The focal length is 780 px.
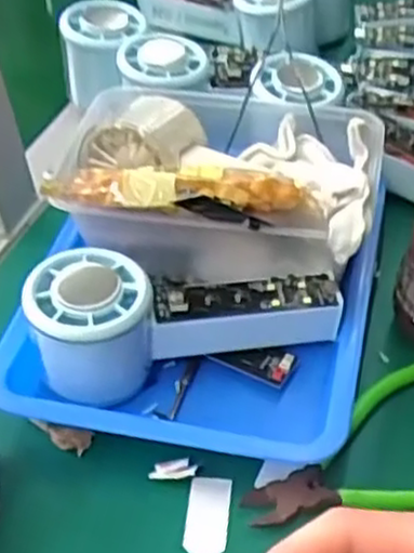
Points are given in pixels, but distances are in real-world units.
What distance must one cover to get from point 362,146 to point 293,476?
0.18 metres

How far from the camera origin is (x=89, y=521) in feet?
1.16

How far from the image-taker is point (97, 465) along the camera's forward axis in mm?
372

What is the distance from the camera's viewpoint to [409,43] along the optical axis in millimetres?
556

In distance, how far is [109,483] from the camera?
1.198 feet

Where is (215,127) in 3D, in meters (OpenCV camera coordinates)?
(0.006, -0.089, 0.477)

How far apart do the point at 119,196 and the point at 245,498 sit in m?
0.15

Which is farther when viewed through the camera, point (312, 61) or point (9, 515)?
point (312, 61)

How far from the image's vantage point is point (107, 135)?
429mm

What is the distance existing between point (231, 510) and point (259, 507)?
0.01 m

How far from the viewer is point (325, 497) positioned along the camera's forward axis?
0.34 m

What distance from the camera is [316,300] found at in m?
0.39

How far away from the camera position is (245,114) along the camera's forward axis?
1.551 feet

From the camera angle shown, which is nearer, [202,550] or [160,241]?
[202,550]

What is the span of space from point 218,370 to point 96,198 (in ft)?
0.34

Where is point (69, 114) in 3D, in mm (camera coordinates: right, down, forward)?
(-97, -115, 579)

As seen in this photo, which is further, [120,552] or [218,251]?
[218,251]

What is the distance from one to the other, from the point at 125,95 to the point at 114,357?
0.17 metres

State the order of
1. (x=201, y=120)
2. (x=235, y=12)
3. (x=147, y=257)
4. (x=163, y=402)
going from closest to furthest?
(x=163, y=402), (x=147, y=257), (x=201, y=120), (x=235, y=12)

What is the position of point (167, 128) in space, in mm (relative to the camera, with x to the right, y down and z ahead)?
(-23, -85, 463)

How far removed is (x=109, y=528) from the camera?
35.1 cm

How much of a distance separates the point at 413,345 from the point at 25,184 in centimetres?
25.1

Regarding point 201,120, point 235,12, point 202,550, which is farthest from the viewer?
point 235,12
